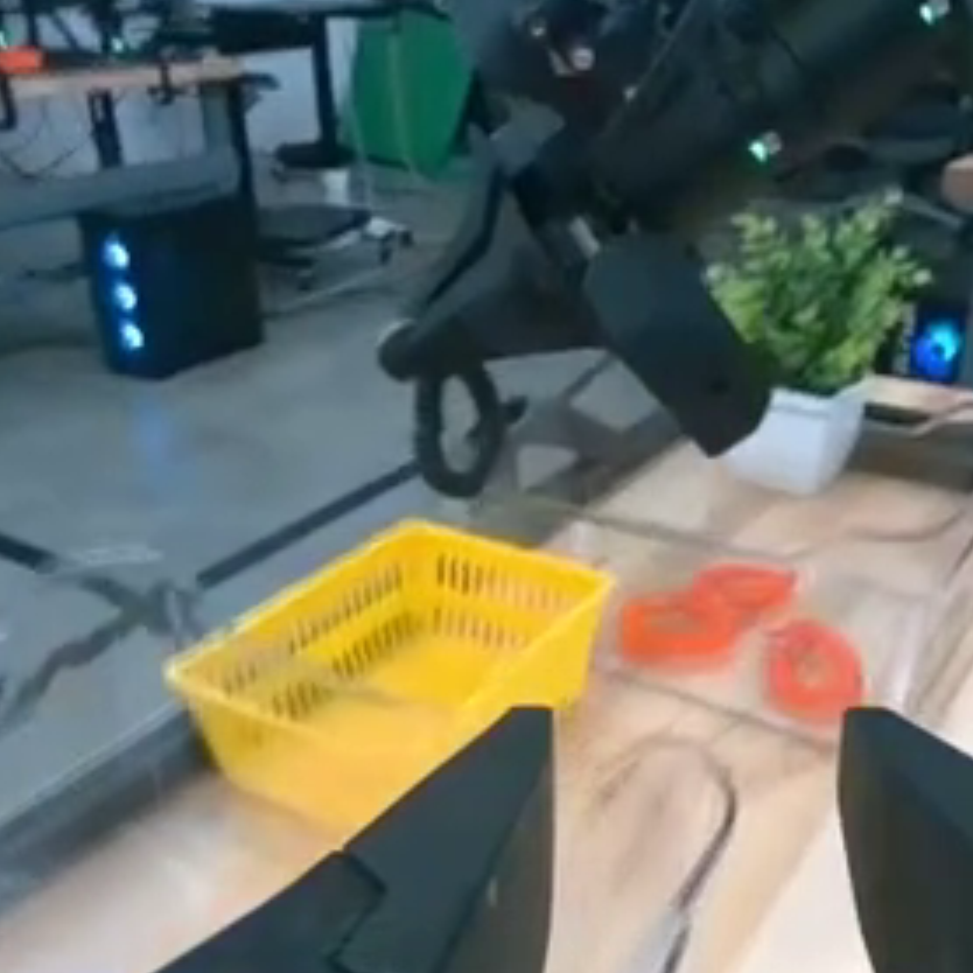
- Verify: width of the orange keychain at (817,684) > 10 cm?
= No.
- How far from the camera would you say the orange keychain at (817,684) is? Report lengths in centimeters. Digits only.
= 52.0
